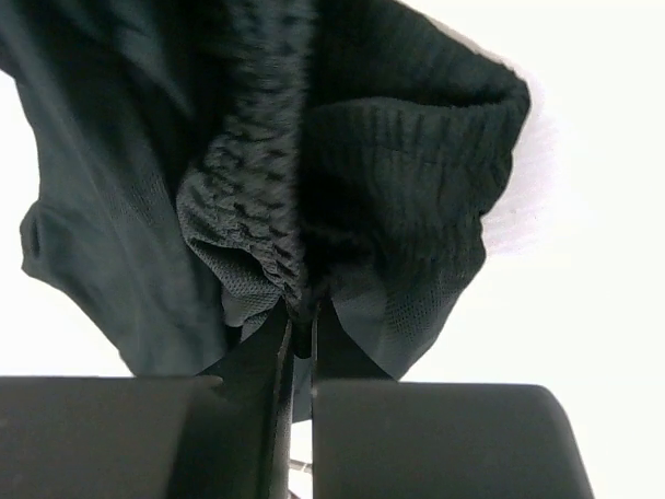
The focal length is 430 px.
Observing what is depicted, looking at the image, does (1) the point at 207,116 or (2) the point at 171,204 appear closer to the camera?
(1) the point at 207,116

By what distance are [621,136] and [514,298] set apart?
7.1cm

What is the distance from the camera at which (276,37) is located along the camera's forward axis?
0.404 ft

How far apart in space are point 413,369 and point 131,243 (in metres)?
0.154

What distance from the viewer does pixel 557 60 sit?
0.336 ft

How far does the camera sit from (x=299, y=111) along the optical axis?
0.426 ft

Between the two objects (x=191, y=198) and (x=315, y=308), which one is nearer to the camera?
(x=315, y=308)

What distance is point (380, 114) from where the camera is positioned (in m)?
0.120

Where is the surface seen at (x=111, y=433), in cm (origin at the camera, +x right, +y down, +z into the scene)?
(-1.6, 1.3, 3.0)

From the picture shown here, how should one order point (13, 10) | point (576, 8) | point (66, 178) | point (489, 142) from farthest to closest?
point (66, 178)
point (13, 10)
point (489, 142)
point (576, 8)

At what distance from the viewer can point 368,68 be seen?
0.403 ft

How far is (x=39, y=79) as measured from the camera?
153mm

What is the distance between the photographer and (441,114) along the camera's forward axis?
114mm

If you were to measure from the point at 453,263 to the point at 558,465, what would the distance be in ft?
0.370

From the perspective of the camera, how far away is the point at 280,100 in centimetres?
13.1

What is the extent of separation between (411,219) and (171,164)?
0.308 ft

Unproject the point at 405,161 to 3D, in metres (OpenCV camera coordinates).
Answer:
(0.021, -0.026, 0.125)

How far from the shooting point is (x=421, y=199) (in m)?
0.130

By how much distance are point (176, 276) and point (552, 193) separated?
15.7 cm

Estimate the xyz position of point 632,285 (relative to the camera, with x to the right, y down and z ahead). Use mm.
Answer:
(94, 11, 133)

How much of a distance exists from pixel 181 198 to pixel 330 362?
0.340ft

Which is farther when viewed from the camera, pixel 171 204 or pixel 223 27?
pixel 171 204

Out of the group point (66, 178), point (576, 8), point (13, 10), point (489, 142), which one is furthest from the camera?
point (66, 178)
